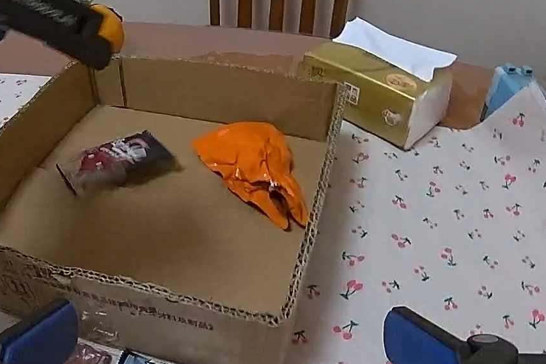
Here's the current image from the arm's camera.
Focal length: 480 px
**Question:** Which direction, left or right from the camera's perspective, does the orange wrapper at (250, 155) travel if someone pushes it directly away from the dark packet at (140, 155)?
**Answer:** right

**Question:** If something were placed exactly halfway between the orange wrapper at (250, 155) and the dark packet at (140, 155), would it appear to the left of the orange wrapper at (250, 155)?
**Answer:** yes

